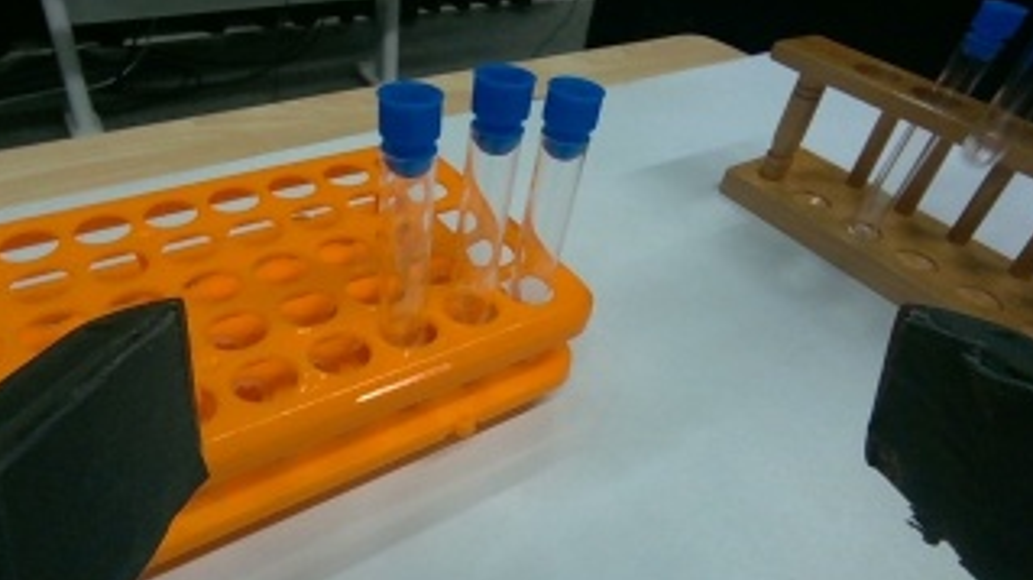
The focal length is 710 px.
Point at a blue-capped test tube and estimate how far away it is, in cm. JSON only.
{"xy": [412, 98], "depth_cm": 16.7}
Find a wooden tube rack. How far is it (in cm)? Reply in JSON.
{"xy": [921, 264], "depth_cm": 33.4}
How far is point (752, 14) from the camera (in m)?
1.182
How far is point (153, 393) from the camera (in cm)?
7.6
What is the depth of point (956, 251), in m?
0.344
